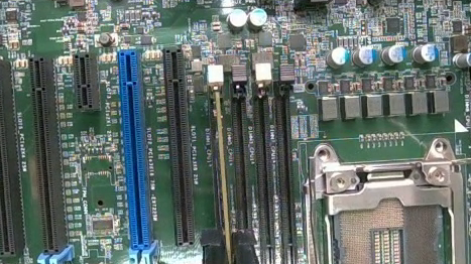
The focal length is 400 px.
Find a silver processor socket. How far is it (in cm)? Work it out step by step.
Position in the image: (389, 234)
Endpoints: (319, 234), (465, 226)
Apparent size = sqrt((465 - 319)^2 + (234 - 226)^2) = 146 px
Physical size: about 7.1 cm
Distance from the camera = focal length * physical size / apparent size = 400 * 7.1 / 146 = 19.5 cm
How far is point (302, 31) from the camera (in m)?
0.187
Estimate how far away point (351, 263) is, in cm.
18.8
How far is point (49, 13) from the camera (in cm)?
18.7
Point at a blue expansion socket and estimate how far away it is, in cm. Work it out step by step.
Position in the image: (128, 153)
Endpoints: (126, 50), (142, 251)
Apparent size = sqrt((142 - 126)^2 + (251 - 50)^2) = 202 px
Physical size: about 9.1 cm
Distance from the camera = focal length * physical size / apparent size = 400 * 9.1 / 202 = 18.0 cm
